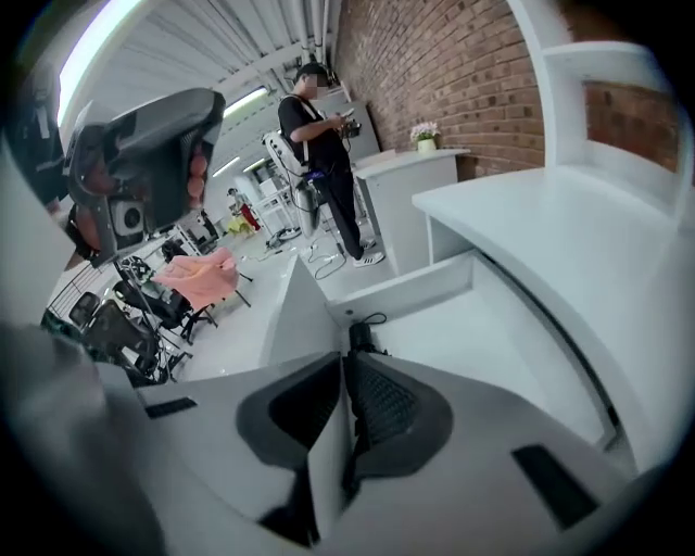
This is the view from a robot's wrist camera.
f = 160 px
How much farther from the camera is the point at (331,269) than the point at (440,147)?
approx. 70.4cm
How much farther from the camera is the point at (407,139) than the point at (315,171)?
approx. 25.2cm
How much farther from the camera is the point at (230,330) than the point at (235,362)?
approx. 30.4cm
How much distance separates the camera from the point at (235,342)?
approx. 127.1cm
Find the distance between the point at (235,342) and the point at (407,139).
approx. 241.0cm
